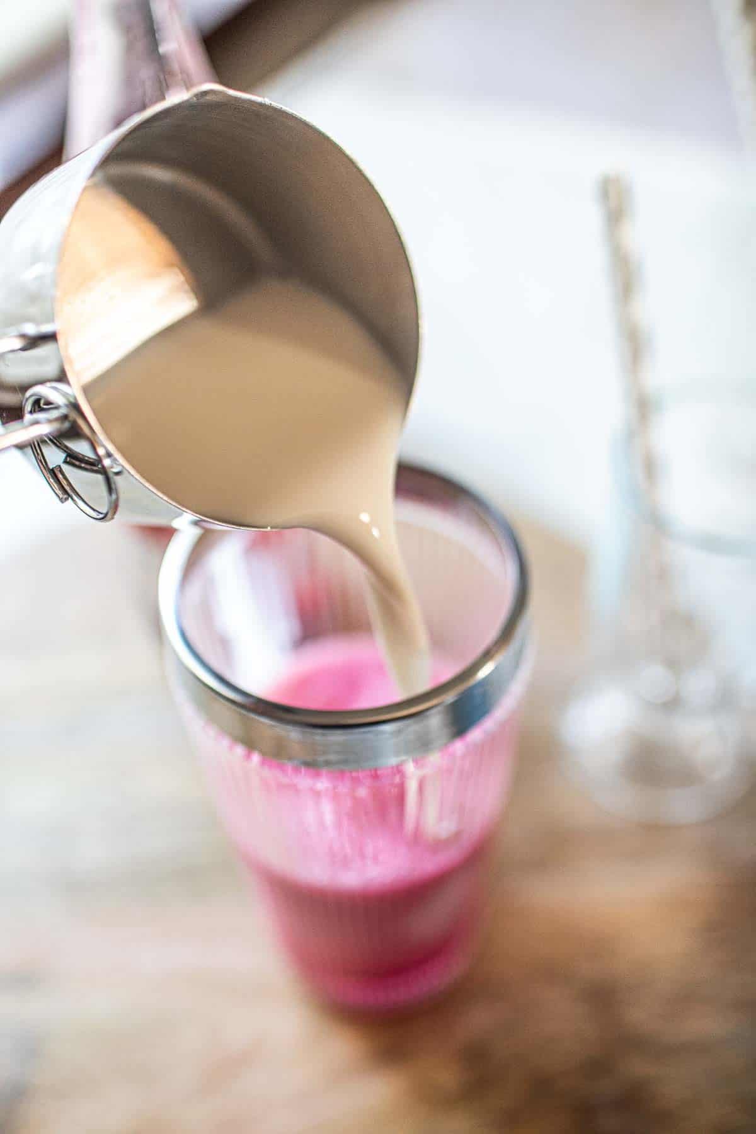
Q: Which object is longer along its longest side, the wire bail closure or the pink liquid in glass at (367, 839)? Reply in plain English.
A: The pink liquid in glass comes out bigger.
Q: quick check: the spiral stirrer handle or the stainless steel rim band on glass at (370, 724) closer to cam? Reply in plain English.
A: The stainless steel rim band on glass is the nearer one.
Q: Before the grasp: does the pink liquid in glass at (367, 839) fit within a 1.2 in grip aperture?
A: no
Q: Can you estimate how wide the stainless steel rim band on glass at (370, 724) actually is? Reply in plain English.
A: Probably around 3.1 in.
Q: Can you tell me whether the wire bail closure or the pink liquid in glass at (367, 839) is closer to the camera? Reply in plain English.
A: The wire bail closure is in front.
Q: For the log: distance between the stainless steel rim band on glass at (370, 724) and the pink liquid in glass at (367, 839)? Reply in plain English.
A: Approximately 2.0 in.
